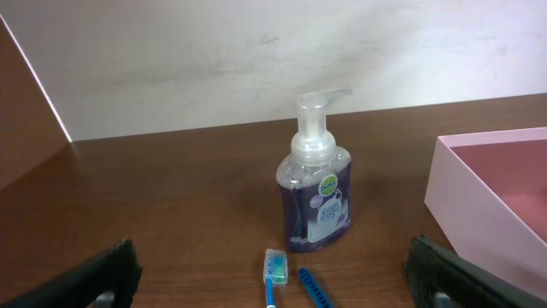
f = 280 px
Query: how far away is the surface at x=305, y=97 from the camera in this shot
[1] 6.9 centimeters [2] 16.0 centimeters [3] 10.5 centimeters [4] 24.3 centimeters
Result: 4
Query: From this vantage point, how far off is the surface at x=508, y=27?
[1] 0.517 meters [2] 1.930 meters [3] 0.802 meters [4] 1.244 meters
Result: 1
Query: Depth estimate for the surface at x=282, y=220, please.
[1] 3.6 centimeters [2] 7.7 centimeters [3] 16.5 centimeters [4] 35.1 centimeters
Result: 4
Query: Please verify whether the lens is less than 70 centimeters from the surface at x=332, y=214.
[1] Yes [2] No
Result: 1
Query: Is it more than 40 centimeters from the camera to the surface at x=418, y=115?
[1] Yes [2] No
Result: 1
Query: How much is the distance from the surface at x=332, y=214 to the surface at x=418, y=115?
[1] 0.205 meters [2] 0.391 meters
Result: 2
